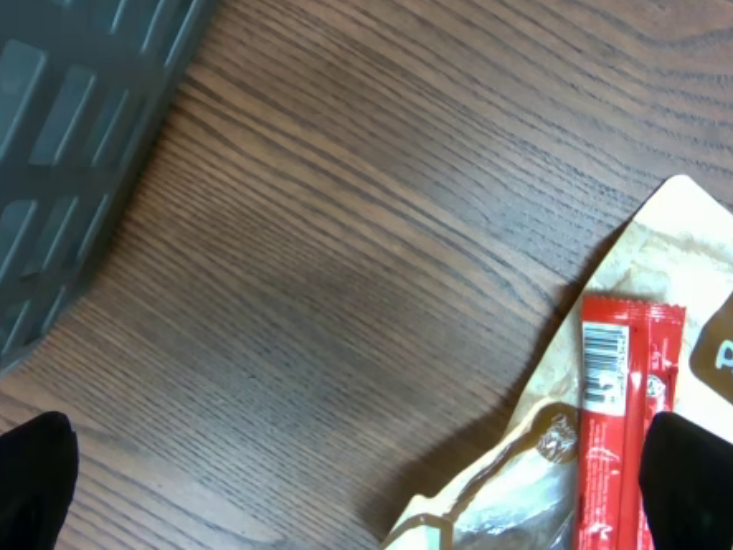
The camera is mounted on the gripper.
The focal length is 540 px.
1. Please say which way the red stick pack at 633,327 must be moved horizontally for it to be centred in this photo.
left
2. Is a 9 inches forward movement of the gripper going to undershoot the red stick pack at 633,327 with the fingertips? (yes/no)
no
